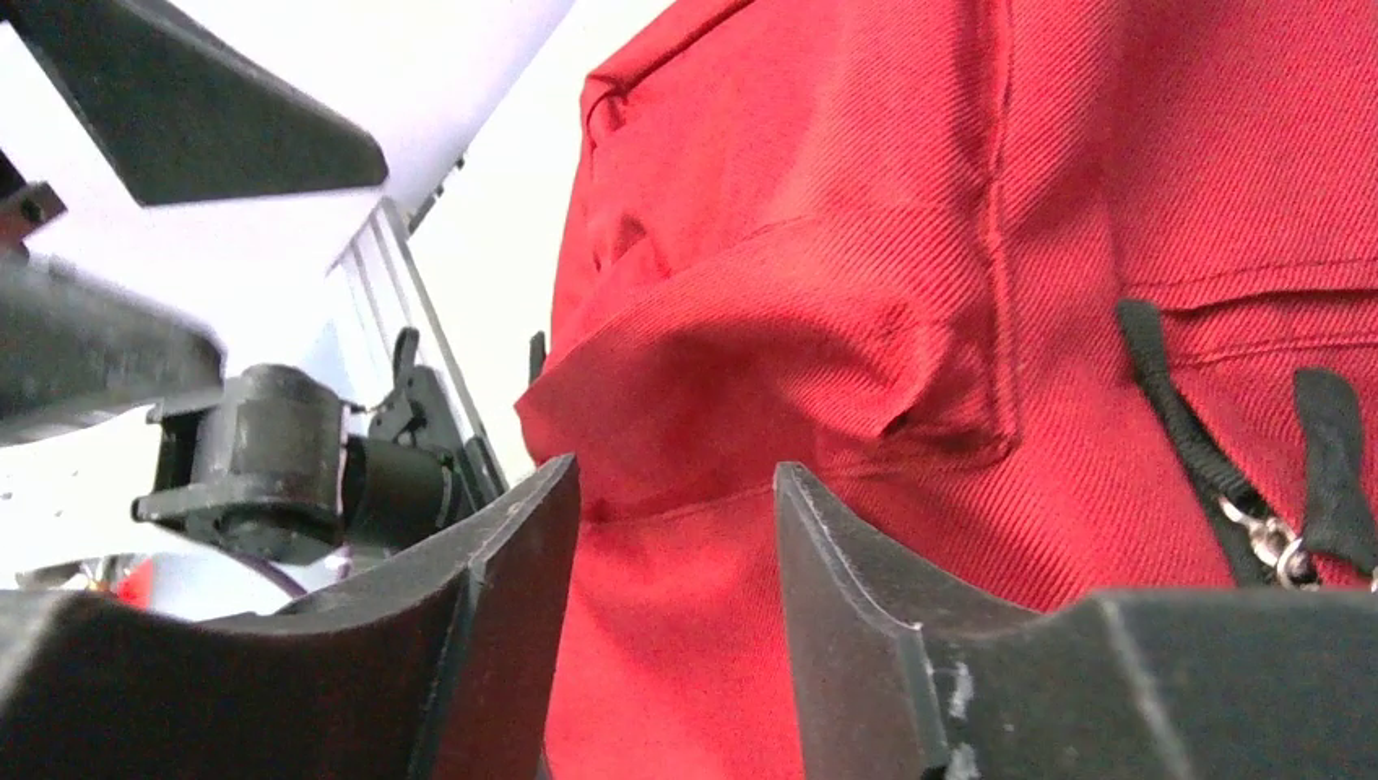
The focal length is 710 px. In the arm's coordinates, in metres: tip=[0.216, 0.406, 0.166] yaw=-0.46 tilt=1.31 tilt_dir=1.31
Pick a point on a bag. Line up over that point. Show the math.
Bag: at (892, 182)
Spot straight below the gripper: (931, 560)
Offset right in the picture ≈ 0.054 m (as if seen from straight overhead; perspective puts the point's pixel left of the landing spot)
Offset up in the picture ≈ 0.050 m
Picture right, in the arm's axes = (cos(yaw), sin(yaw)) = (cos(-0.46), sin(-0.46)) = (0.896, -0.444)
Picture up, in the arm's axes = (-sin(yaw), cos(yaw)) = (0.444, 0.896)
Move = offset right × picture right + offset up × picture up = 0.054 × (0.896, -0.444) + 0.050 × (0.444, 0.896) = (0.071, 0.021) m
Goal = tip + move = (0.216, 0.406) + (0.071, 0.021) = (0.287, 0.427) m
Length of the move = √(0.071² + 0.021²) = 0.074 m
Lined up to begin with (within 0.02 m)? 0.074 ≥ 0.02, so no
